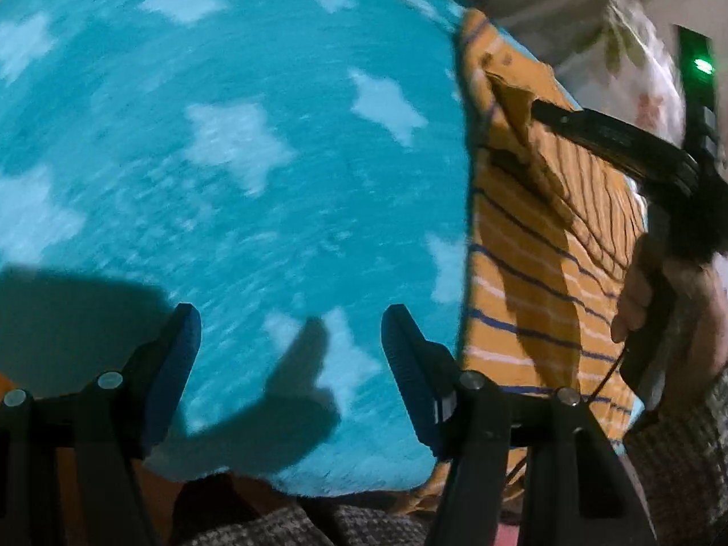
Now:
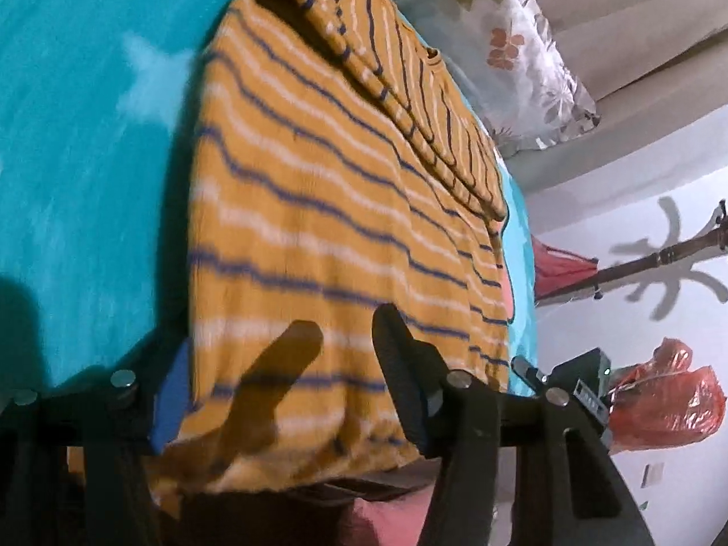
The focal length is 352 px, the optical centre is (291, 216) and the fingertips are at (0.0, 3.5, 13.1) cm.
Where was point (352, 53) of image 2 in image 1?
[555, 194]
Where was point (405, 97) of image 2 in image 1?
[584, 210]
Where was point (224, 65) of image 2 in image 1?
[482, 252]
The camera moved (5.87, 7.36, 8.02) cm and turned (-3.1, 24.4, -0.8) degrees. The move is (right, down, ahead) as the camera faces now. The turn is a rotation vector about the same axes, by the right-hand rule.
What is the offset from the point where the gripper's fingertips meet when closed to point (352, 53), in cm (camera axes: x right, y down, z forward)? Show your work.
In image 1: (555, 194)
Lens distortion: too large to triangulate
Depth by eye ≈ 20.8 cm
Right of the camera ≈ 3.9 cm
Down from the camera ≈ -10.6 cm
From the fingertips = (right, down, depth) - fingertips = (3.9, -10.6, 20.8) - (0.0, 3.5, 13.1) = (3.9, -14.1, 7.7) cm
Between the fingers? no
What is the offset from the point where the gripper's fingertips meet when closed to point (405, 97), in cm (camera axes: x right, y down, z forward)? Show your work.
In image 1: (584, 210)
Lens distortion: too large to triangulate
Depth by eye ≈ 25.2 cm
Right of the camera ≈ 8.8 cm
Down from the camera ≈ -9.2 cm
From the fingertips = (right, down, depth) - fingertips = (8.8, -9.2, 25.2) - (0.0, 3.5, 13.1) = (8.8, -12.7, 12.1) cm
Between the fingers? no
